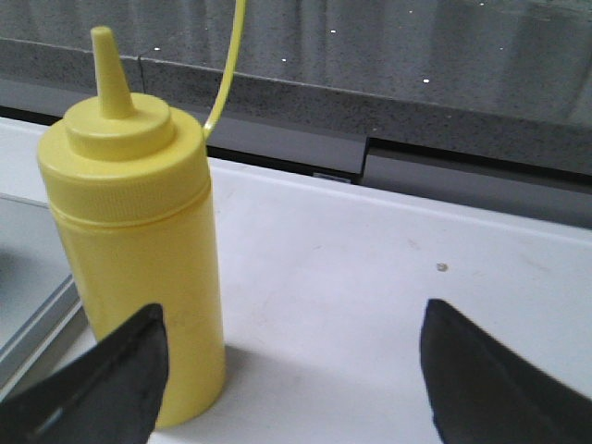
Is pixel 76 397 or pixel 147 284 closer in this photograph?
pixel 76 397

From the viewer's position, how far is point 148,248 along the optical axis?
0.564 ft

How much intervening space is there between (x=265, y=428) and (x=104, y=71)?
199mm

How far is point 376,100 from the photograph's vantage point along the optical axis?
0.384 metres

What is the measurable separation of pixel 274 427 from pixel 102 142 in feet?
0.593

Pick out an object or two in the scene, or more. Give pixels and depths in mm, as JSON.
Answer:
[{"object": "bottle", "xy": [133, 240], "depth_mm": 169}]

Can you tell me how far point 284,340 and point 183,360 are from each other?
0.096m

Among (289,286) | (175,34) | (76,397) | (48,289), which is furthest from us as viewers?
(175,34)

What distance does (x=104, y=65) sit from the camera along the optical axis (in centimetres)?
15.7

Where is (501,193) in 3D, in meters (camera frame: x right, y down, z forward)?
(0.190, -0.016, 0.419)

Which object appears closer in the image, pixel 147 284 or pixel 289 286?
pixel 147 284

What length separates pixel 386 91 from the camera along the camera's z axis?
15.40 inches

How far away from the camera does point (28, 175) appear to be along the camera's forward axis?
1.460 ft

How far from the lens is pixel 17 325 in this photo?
261 mm

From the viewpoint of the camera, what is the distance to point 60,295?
28.0cm

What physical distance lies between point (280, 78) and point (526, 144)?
212 mm

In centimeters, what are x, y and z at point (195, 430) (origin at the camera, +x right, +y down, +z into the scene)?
(-5.3, 11.9, 25.0)

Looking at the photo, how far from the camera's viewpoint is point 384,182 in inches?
17.68
